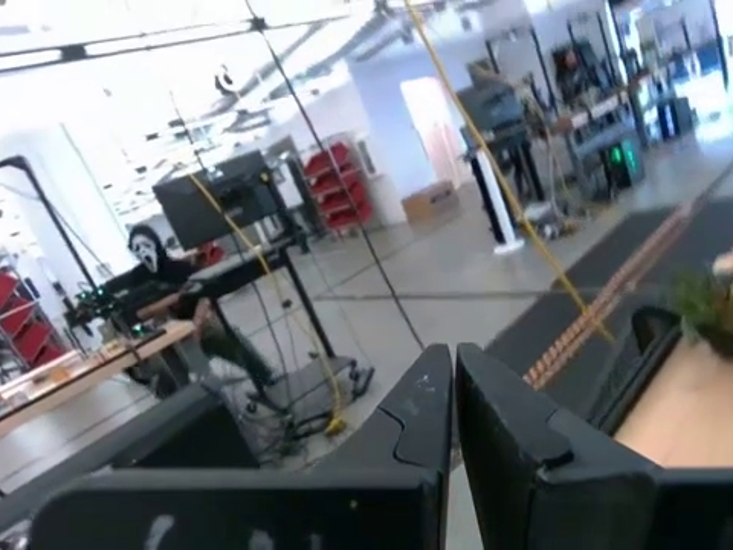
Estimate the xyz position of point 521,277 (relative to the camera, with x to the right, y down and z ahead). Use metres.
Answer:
(1.143, 0.017, 3.546)

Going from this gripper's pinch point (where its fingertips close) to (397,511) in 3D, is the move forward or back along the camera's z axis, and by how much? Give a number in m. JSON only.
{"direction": "back", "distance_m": 0.073}

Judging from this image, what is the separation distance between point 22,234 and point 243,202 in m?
1.802

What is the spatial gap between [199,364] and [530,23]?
4613 mm

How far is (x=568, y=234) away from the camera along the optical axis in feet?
13.134

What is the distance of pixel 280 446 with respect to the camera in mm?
2639

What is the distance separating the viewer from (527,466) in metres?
0.060

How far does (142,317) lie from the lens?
2623 millimetres

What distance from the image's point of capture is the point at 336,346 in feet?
12.247

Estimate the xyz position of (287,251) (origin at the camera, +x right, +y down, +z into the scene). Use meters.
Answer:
(-0.450, -0.138, 2.948)

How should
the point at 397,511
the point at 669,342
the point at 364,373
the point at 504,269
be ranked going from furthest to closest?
1. the point at 504,269
2. the point at 364,373
3. the point at 669,342
4. the point at 397,511

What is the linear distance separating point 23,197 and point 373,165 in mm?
3583

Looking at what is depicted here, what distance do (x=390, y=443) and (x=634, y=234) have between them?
3854 mm

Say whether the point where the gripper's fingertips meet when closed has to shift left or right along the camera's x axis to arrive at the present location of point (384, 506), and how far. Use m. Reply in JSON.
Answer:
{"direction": "left", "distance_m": 0.020}

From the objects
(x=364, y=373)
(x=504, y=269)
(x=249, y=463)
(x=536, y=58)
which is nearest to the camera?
(x=249, y=463)

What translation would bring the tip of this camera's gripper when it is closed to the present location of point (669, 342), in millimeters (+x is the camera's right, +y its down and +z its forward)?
(401, 74, 538)

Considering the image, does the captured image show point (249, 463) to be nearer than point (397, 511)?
No

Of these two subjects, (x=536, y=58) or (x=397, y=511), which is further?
(x=536, y=58)

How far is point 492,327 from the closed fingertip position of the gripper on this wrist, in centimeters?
298.8

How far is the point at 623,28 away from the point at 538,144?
1560 millimetres

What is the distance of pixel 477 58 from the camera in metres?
5.156

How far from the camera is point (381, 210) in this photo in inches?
243.11

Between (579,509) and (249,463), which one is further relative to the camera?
(249,463)

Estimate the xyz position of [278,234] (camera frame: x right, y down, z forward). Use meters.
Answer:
(-0.496, -0.232, 2.908)

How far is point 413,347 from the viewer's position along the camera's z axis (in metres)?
3.199

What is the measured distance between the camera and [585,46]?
4828 millimetres

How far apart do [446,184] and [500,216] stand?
1.733 meters
